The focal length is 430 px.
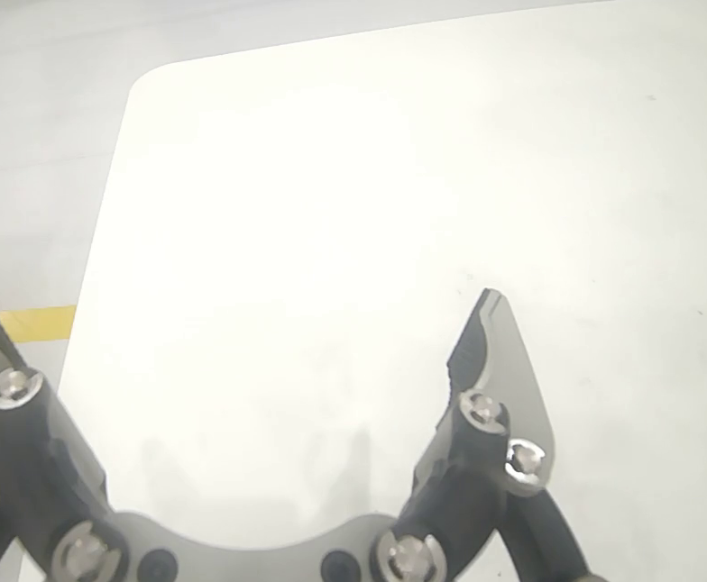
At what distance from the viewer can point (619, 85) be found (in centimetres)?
45.5

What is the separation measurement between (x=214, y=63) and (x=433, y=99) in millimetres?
262

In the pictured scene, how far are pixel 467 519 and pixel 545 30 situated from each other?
1.889 ft

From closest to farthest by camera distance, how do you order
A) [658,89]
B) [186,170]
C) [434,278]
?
[434,278] < [186,170] < [658,89]

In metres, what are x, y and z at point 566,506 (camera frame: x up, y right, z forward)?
(-0.115, 0.113, 0.257)

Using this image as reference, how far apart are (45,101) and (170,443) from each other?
2.027 m

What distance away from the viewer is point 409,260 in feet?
1.117

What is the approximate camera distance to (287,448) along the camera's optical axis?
26.3 centimetres

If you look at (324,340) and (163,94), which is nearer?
(324,340)

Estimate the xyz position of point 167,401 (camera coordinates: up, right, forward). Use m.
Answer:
(-0.075, -0.123, 0.273)

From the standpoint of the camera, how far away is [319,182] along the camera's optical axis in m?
0.382

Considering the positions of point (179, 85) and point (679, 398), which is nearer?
point (679, 398)

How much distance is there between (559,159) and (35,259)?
4.611ft

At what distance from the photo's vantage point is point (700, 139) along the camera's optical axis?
415 mm

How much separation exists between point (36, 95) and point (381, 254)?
6.834 feet

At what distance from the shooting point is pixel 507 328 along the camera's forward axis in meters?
0.109

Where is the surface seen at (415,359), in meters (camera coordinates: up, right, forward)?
(-0.044, 0.039, 0.299)

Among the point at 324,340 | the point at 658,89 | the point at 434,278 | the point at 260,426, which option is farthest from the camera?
the point at 658,89

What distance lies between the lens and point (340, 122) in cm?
42.6

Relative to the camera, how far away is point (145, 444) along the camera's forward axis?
0.843 feet

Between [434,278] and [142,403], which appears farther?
[434,278]

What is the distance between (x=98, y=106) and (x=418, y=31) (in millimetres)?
1589

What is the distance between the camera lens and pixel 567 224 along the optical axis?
362mm
